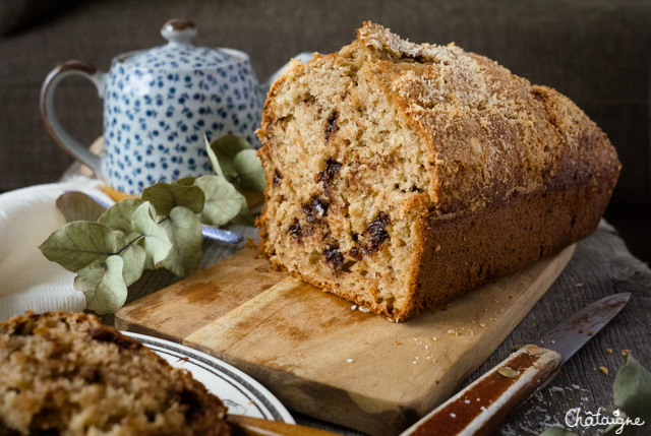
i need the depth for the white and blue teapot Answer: 0.645 m
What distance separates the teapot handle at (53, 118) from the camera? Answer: 0.693 m
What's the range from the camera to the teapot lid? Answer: 0.661 m
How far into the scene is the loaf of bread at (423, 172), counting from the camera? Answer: 0.518 m
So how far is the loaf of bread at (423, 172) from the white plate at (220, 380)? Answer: 0.147 m
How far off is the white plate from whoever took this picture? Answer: 0.475 m
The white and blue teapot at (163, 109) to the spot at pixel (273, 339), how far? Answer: 0.200 m
